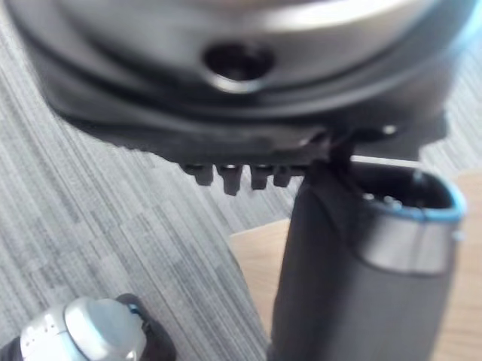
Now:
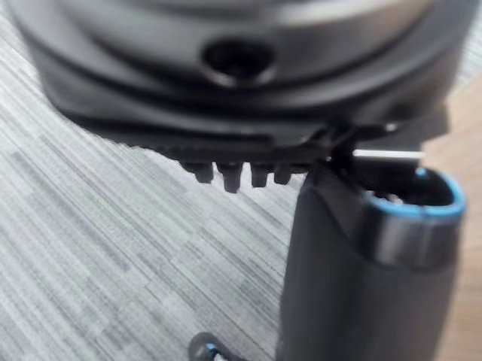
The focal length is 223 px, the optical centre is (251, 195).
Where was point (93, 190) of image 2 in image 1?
[64, 138]
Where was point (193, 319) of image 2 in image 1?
[125, 280]
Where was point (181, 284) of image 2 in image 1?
[124, 249]
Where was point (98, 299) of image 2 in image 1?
[42, 240]
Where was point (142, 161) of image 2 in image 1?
hidden
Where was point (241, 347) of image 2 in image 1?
[158, 313]
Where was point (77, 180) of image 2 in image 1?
[51, 122]
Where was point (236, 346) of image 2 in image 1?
[154, 310]
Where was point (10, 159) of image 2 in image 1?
out of view
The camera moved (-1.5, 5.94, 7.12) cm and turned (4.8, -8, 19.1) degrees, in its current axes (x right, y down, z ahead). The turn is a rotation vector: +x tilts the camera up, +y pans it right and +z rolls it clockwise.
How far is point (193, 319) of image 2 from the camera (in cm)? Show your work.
Same point in image 1: (125, 280)
Lens distortion: small
With the camera's turn undone = (125, 280) rotated by (-4.8, 8, -19.1) degrees = (195, 328)
Disparity in y = 328 - 319 = 9 px, too small to triangulate
Estimated depth ≈ 43.0 cm
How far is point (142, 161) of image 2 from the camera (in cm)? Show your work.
Same point in image 1: hidden, so can't triangulate
Estimated depth ≈ 54.0 cm
